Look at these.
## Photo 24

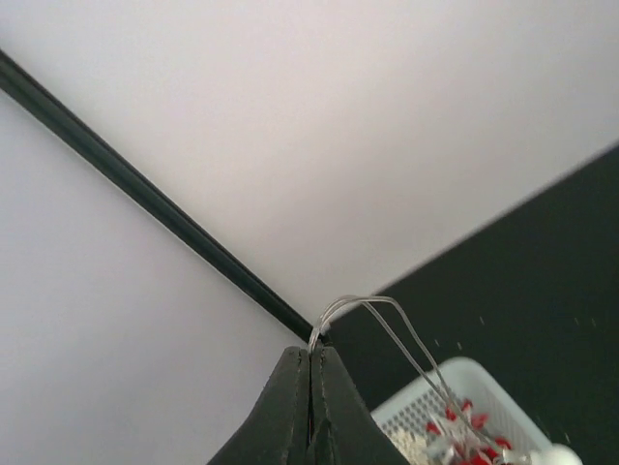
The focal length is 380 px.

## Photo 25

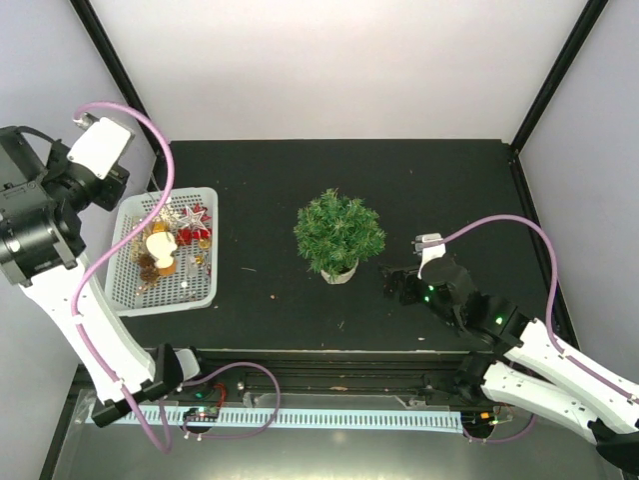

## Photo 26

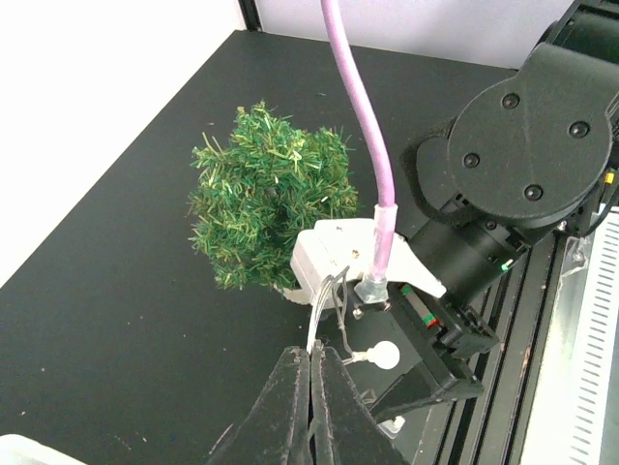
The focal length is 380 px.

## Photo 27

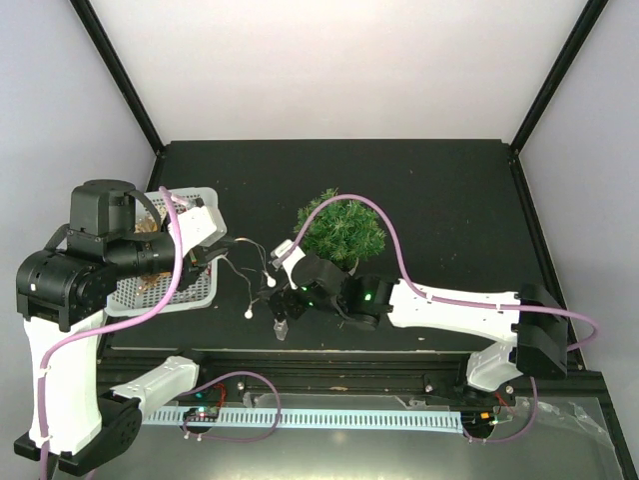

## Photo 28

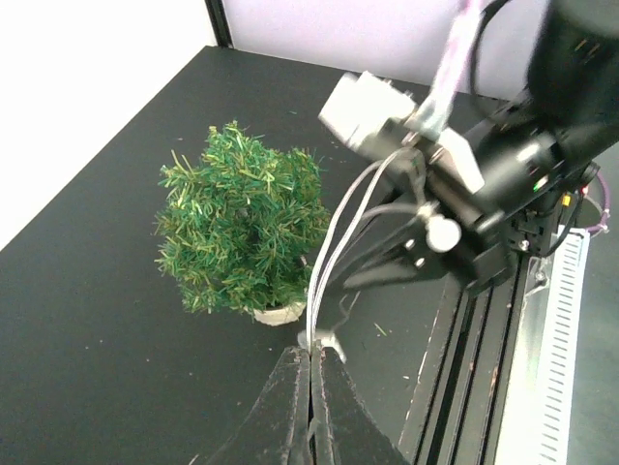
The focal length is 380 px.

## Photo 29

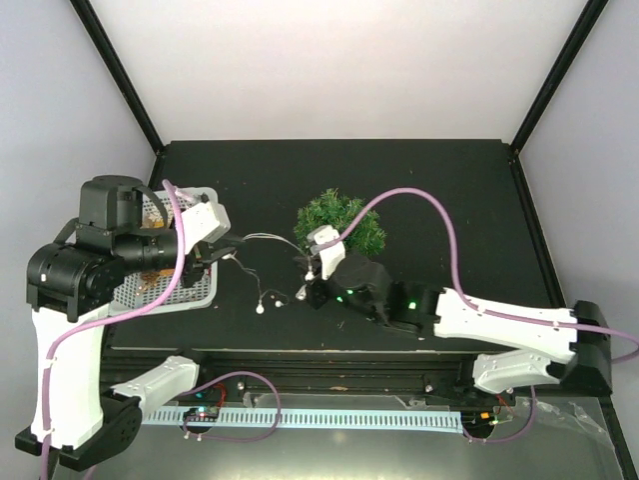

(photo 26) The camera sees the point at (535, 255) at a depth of 20.9 in.
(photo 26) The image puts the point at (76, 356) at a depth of 21.9 in.
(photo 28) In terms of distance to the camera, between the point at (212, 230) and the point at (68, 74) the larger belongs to the point at (68, 74).
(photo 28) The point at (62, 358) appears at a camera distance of 20.8 in.
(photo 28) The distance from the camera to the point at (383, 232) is 8.5 in.
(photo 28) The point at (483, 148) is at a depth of 8.4 in.
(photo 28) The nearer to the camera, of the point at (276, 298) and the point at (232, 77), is the point at (276, 298).
